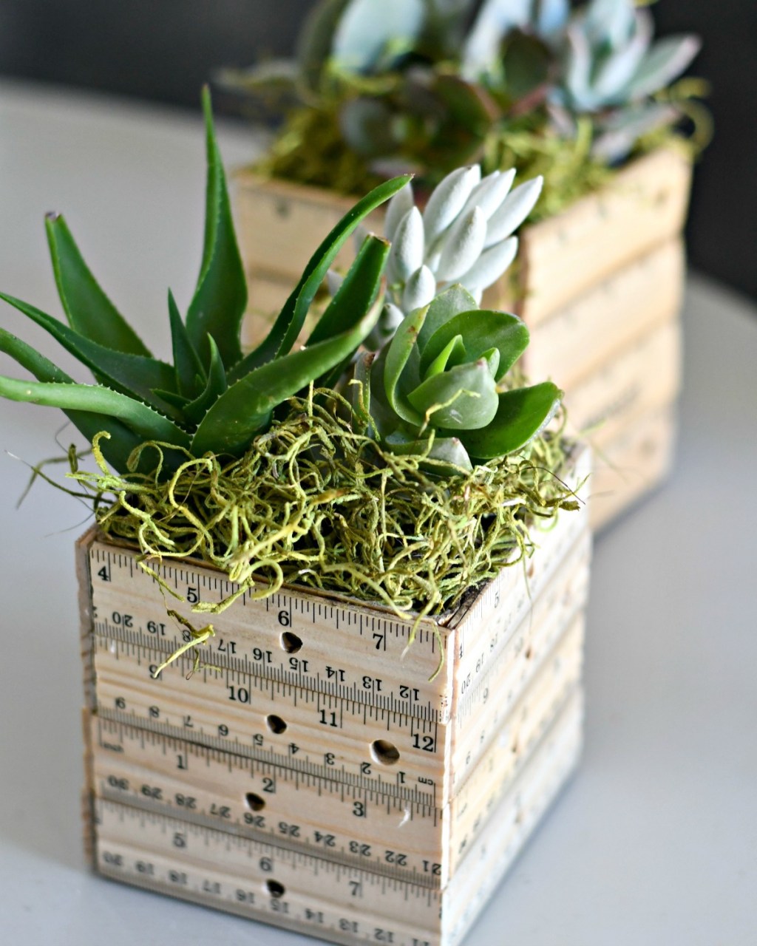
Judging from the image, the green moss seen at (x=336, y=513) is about 11.1cm long.
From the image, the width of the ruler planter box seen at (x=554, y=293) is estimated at 12.3cm.
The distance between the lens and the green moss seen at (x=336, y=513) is 47.0cm.
